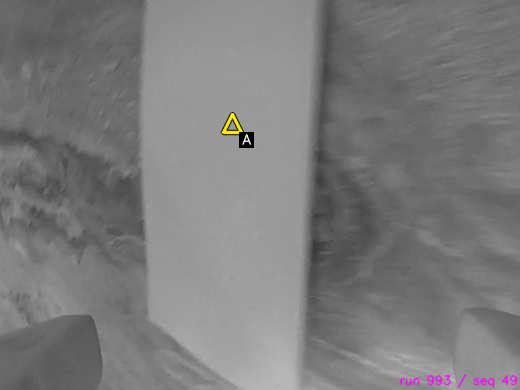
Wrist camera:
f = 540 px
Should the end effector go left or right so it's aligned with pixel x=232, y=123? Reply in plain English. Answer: Relative to the gripper, pixel x=232, y=123 is on the left.
